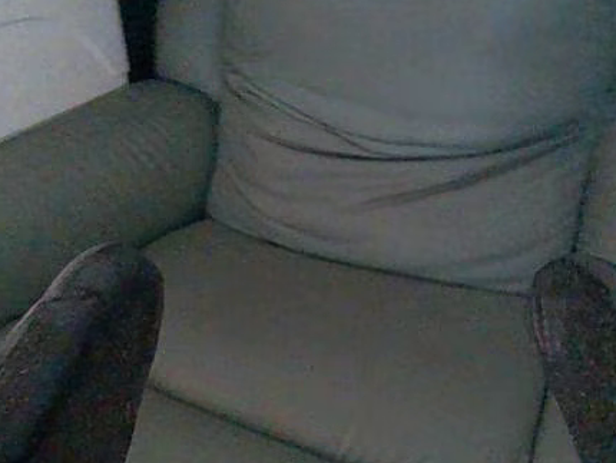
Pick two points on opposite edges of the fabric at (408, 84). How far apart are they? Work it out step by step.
Actual span ≈ 44.3 cm
Edges: (224, 76), (605, 94)
Span in the image = √((605 - 224)² + (94 - 76)²) = 381 px
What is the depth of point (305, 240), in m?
0.696
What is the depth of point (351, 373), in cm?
53.3
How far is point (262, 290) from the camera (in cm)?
63.3
